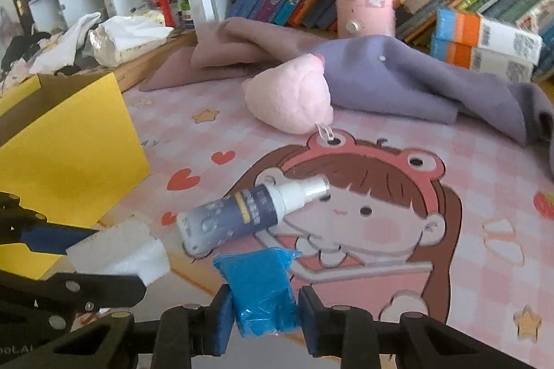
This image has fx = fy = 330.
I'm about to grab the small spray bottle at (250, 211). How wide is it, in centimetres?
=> 3.2 cm or so.
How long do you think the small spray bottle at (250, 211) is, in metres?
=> 0.119 m, roughly.
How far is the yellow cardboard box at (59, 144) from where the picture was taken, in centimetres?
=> Maybe 23.0 cm.
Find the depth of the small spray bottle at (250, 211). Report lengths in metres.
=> 0.234 m or so.
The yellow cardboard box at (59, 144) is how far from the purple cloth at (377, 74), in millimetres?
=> 325 mm
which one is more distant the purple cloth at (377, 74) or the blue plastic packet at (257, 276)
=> Looks like the purple cloth.
